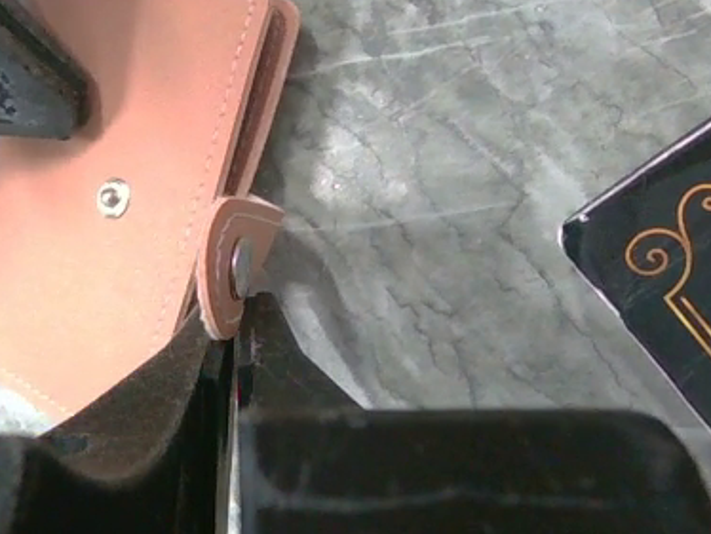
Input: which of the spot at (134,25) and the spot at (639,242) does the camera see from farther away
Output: the spot at (134,25)
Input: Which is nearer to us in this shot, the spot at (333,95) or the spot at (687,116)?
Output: the spot at (687,116)
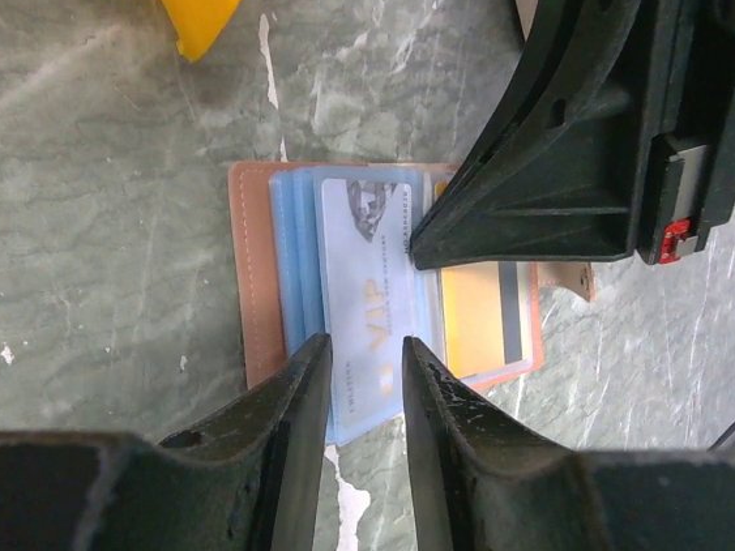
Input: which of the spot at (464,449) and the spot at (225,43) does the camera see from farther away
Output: the spot at (225,43)
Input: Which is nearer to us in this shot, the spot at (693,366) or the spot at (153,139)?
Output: the spot at (153,139)
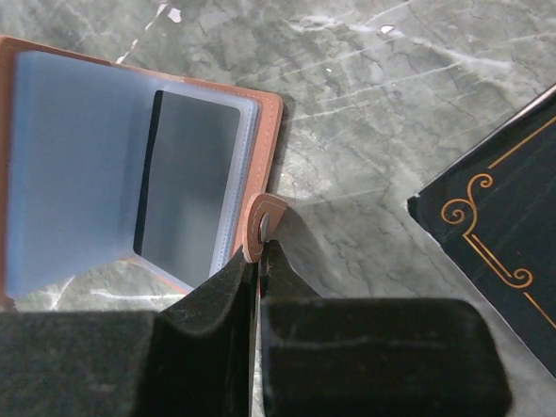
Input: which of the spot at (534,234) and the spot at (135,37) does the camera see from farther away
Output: the spot at (135,37)
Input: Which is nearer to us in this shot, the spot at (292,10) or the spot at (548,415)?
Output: the spot at (548,415)
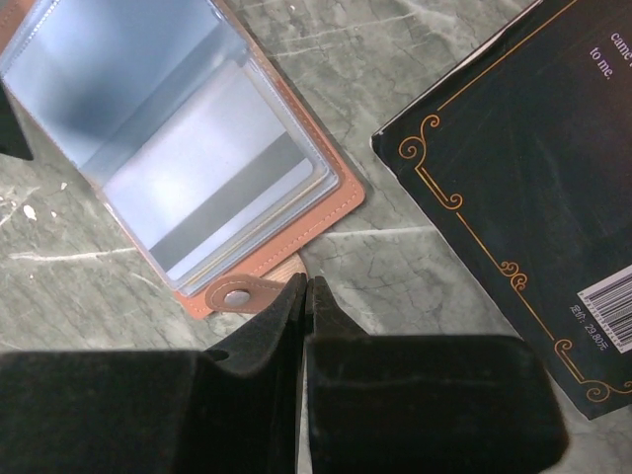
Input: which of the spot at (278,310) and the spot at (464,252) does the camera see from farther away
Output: the spot at (464,252)
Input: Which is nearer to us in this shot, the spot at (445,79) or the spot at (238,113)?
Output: the spot at (445,79)
